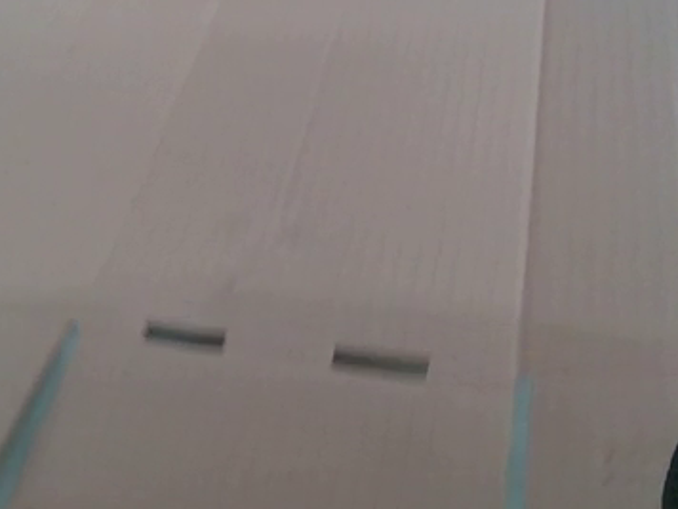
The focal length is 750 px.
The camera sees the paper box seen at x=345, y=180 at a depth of 21 cm.
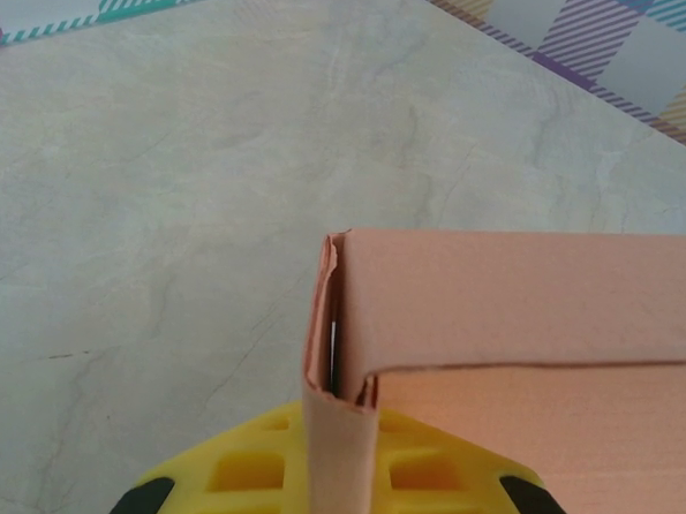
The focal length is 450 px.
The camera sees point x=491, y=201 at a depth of 37 cm.
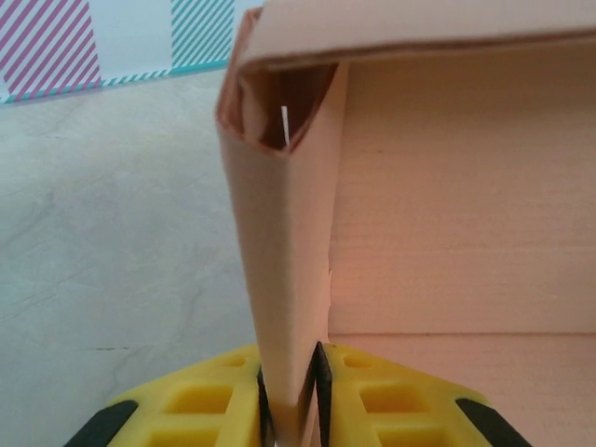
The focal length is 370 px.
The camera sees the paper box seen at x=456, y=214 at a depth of 12 cm.
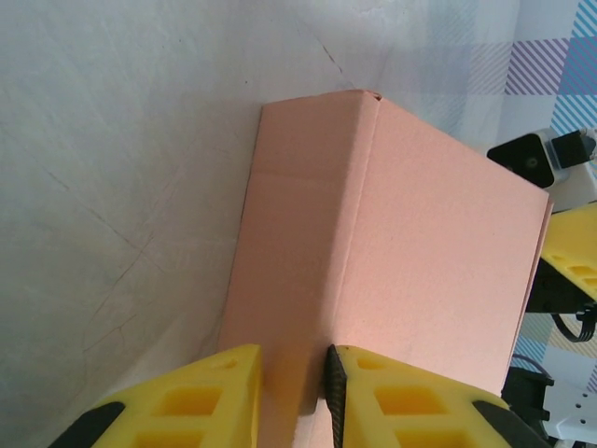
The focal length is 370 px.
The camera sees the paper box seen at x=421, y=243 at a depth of 11 cm.
